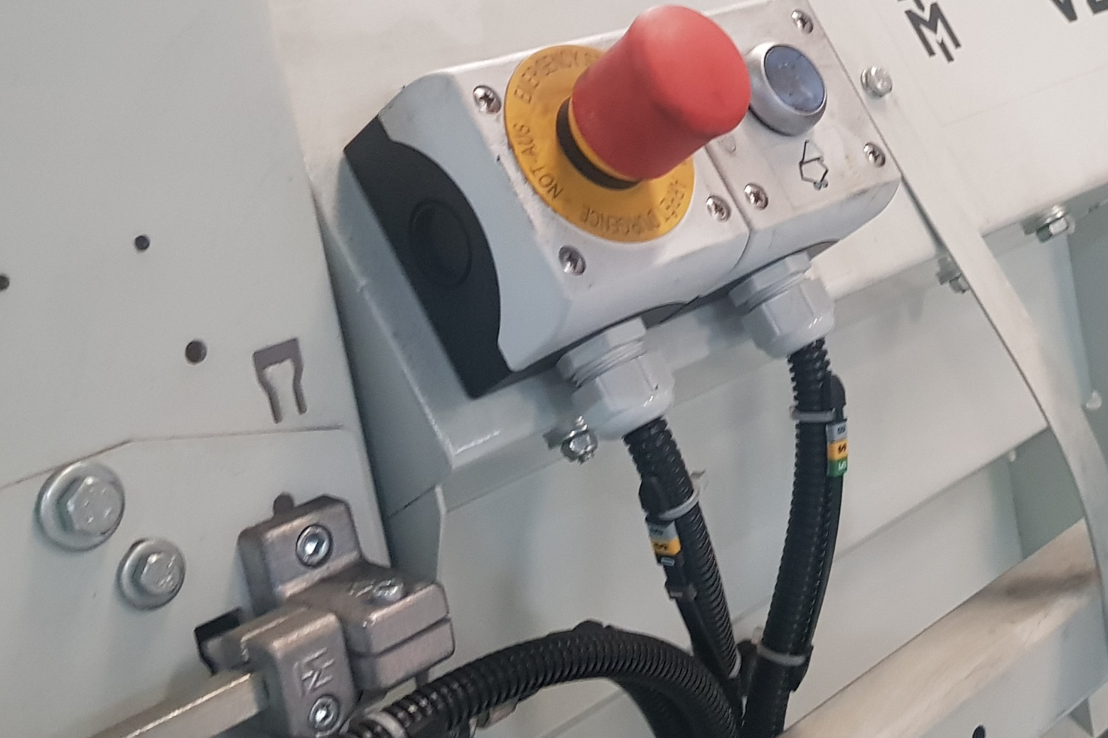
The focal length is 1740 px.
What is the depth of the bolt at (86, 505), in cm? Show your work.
Edges: (81, 460), (81, 550)
True span ≈ 2.2 cm
Span in the image = 550 - 460 = 90 px
Distance = focal length × true span / span in the image = 1740 × 2.2 / 90 = 42.5 cm
